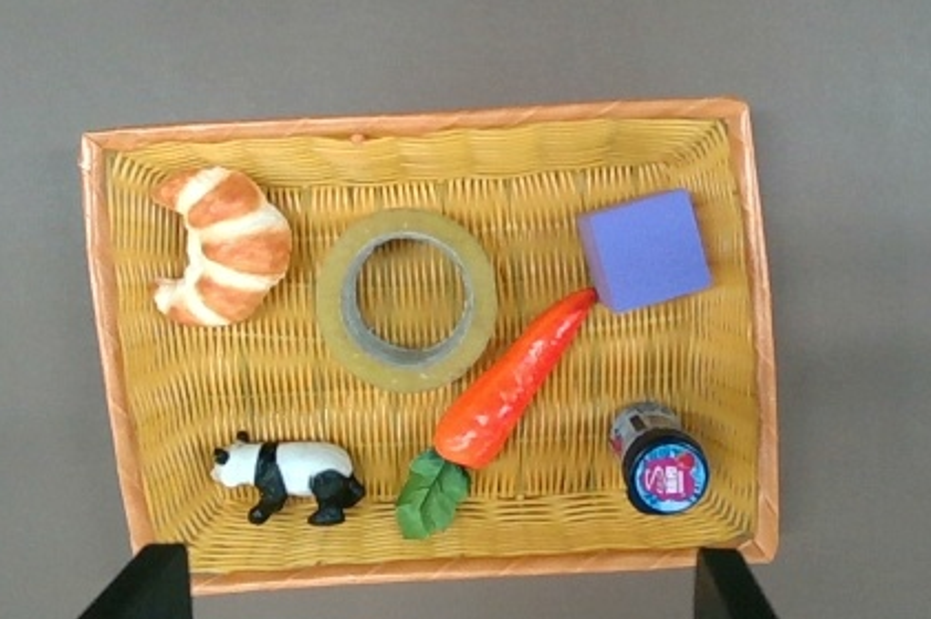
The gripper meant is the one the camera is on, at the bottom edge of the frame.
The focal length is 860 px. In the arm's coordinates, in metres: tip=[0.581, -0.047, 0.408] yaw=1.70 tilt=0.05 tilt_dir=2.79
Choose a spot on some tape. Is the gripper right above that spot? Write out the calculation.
Tape: at (410, 297)
Spot straight below the gripper: (467, 349)
Error right in the picture ~ -0.039 m
Error up in the picture ~ 0.029 m
Picture right, in the arm's axes = (cos(yaw), sin(yaw)) = (cos(1.70), sin(1.70)) = (-0.129, 0.992)
Picture up, in the arm's axes = (-sin(yaw), cos(yaw)) = (-0.992, -0.129)
Move = error right * picture right + error up * picture up = -0.039 * (-0.129, 0.992) + 0.029 * (-0.992, -0.129) = (-0.024, -0.042) m
New position = tip + move = (0.581, -0.047) + (-0.024, -0.042) = (0.557, -0.089) m
Distance to move = sqrt((-0.024)**2 + (-0.042)**2) = 0.048 m
Lined up (within 0.02 m)? 0.048 >= 0.02, so no
